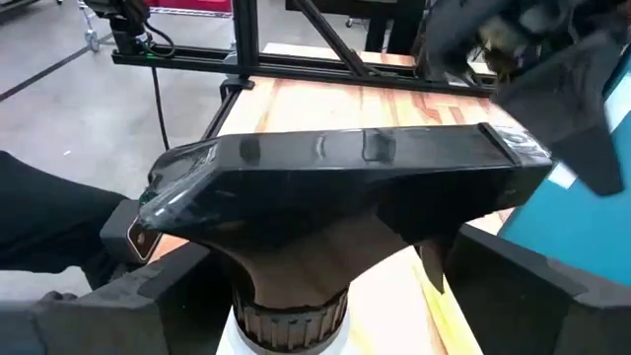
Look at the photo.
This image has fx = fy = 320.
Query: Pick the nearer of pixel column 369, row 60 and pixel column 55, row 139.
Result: Pixel column 369, row 60.
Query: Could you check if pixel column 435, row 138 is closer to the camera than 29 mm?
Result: No.
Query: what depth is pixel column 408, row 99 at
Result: 620 mm.
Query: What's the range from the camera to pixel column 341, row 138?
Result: 66 mm.
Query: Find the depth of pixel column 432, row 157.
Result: 64 mm.
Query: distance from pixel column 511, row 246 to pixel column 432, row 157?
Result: 40 mm.
